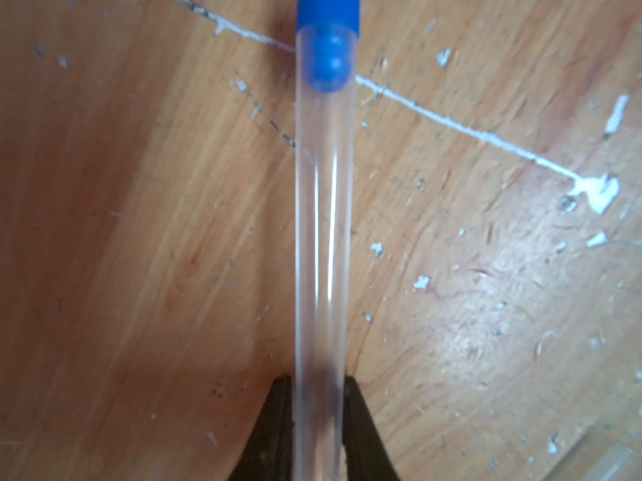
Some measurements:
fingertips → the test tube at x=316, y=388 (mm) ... 9
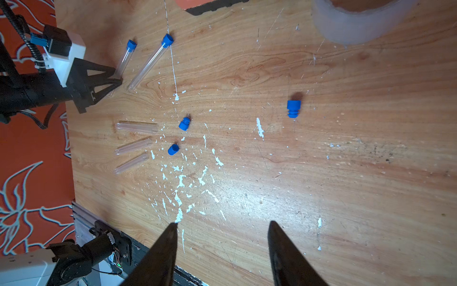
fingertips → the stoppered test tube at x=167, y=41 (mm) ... 317
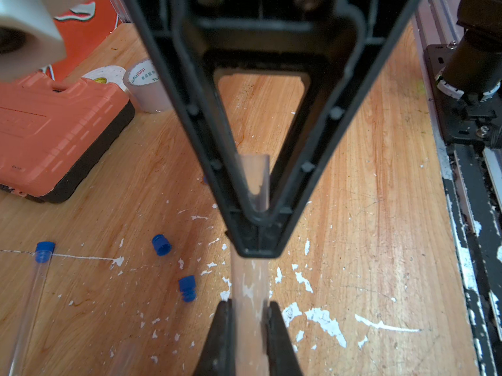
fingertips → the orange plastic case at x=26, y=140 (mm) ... 387
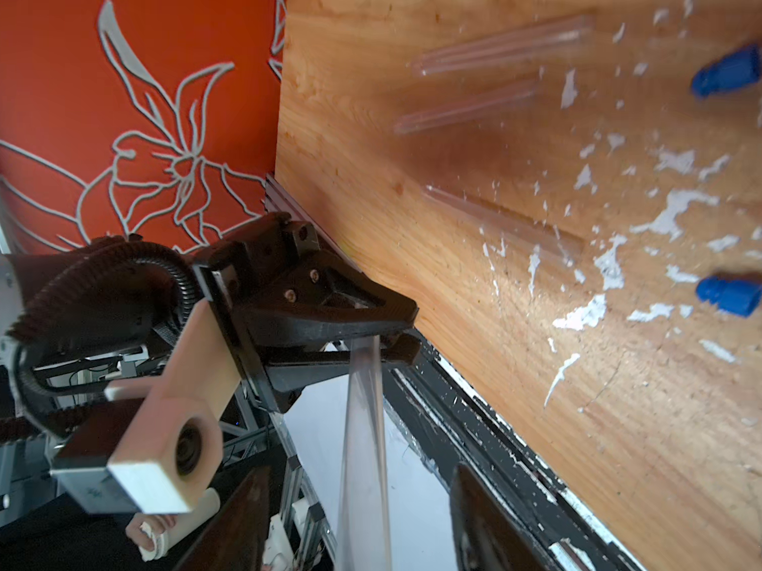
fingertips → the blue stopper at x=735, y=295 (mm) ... 199
